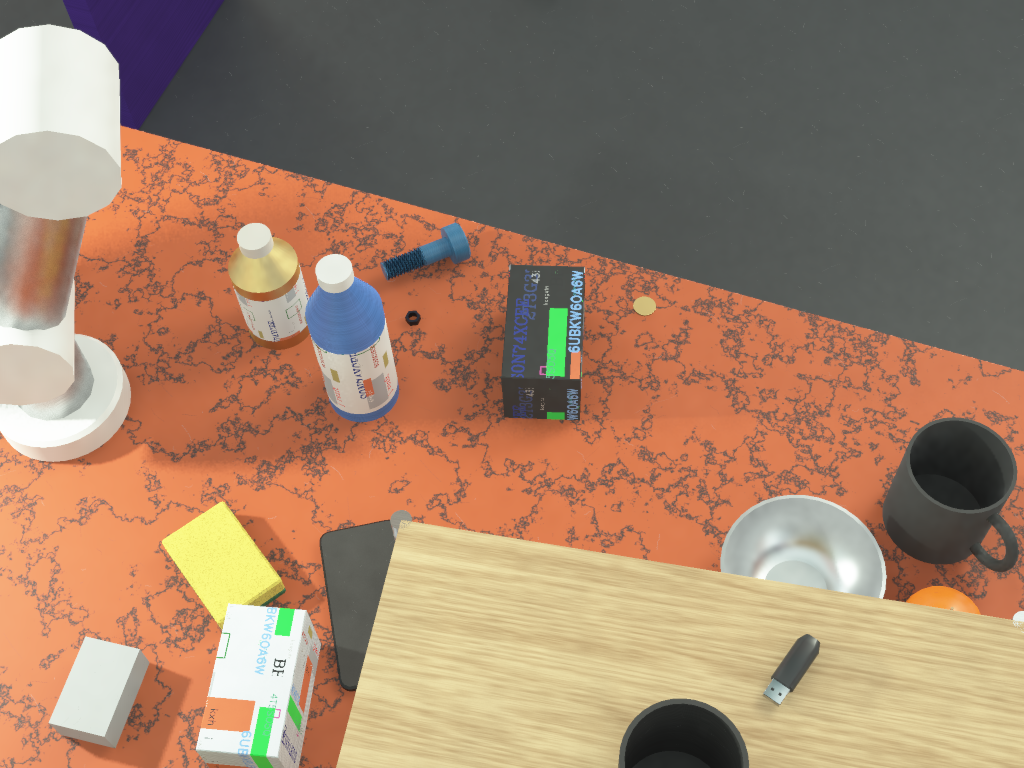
Prompt: Checking: how far is point (86,643) from my camera right now, in centimetres?
Response: It's roughly 112.9 centimeters from the lens.

Prompt: Checking: how far is the box at (260,689) from my camera right now, in centimetres?
Response: It's roughly 105.6 centimeters from the lens.

Prompt: Checking: how far is the bolt at (430,253) from my camera right now, in centimetres?
Response: It's roughly 132.9 centimeters from the lens.

Prompt: Checking: how far is the sponge at (223,563) from my camera right now, in centimetres?
Response: It's roughly 116.8 centimeters from the lens.

Prompt: Checking: how far is the block at (99,692) from my camera right now, in centimetres?
Response: It's roughly 110.6 centimeters from the lens.

Prompt: Checking: how far is point (147,204) from my camera right now, in centimetres?
Response: It's roughly 140.8 centimeters from the lens.

Prompt: Which sits in front relative to the camera, point (366,607) or point (116,150)?
Response: Point (116,150).

Prompt: How far away does point (937,393) sit from the point where this was shot, in centimetres?
Response: About 125.9 centimeters from the camera.

